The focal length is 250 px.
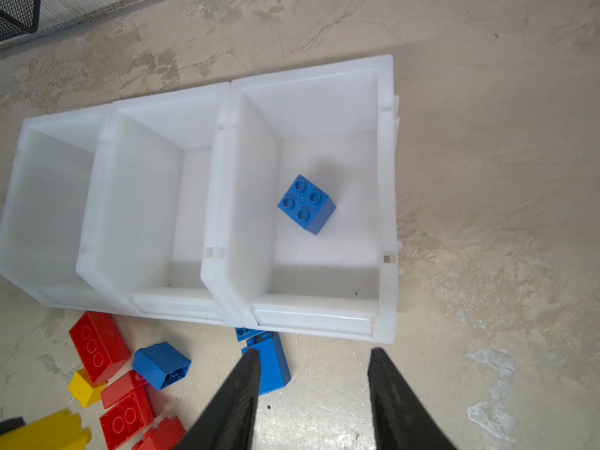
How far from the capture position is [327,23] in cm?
27.2

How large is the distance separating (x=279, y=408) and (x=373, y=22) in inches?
14.30

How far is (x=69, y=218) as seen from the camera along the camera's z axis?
30.9cm

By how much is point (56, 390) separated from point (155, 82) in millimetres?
367

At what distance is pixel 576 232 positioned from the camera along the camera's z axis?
0.18 metres

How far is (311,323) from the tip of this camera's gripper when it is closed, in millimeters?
100

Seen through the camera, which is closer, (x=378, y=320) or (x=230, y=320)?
(x=378, y=320)

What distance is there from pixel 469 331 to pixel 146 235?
30.0 centimetres

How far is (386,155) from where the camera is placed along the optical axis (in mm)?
153

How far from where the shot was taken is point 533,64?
0.20 metres

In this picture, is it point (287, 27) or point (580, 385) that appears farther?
point (287, 27)

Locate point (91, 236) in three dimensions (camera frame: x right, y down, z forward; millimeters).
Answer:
(-172, 9, 221)

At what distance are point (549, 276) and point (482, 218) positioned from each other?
0.06 meters

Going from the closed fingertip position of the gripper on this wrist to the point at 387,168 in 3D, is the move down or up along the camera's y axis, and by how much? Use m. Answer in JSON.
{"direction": "up", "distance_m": 0.081}

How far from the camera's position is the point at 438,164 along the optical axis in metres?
0.21

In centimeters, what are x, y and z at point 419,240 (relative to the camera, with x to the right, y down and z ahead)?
(10.3, 1.3, 21.1)

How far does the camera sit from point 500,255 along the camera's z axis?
7.50 inches

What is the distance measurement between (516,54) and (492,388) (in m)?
0.26

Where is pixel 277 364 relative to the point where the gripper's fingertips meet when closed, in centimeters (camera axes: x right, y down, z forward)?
(-2.4, 6.3, 12.6)

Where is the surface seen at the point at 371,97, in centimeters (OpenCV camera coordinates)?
(5.5, -9.1, 18.9)

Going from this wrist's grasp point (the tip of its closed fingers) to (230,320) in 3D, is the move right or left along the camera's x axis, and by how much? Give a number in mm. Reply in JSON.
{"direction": "left", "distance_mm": 62}

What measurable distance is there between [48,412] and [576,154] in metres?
0.58

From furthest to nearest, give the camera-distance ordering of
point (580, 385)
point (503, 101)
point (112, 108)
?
point (112, 108), point (503, 101), point (580, 385)

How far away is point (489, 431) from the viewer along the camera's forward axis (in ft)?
0.58

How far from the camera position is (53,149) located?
0.960ft

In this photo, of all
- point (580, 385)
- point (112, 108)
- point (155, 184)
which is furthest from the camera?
point (155, 184)

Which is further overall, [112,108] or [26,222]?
[26,222]
